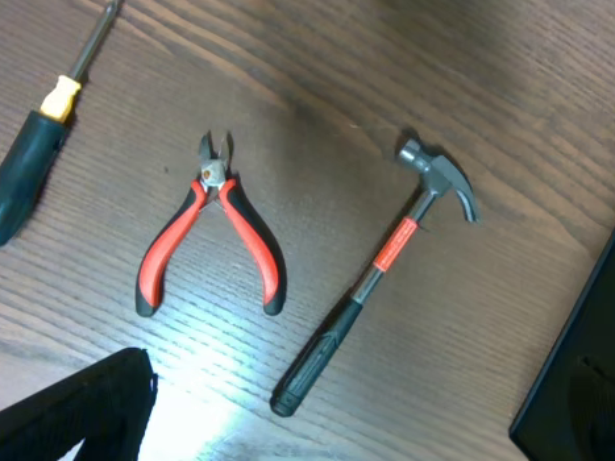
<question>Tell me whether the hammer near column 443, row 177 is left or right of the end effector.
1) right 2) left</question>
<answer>1) right</answer>
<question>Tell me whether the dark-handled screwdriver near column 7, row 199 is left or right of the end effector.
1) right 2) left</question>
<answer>2) left</answer>
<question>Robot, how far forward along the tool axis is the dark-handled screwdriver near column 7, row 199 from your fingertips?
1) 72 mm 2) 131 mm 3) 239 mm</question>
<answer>2) 131 mm</answer>
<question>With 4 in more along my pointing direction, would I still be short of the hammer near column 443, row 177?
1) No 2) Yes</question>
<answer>2) Yes</answer>
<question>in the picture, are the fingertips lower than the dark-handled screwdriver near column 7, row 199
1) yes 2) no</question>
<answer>1) yes</answer>
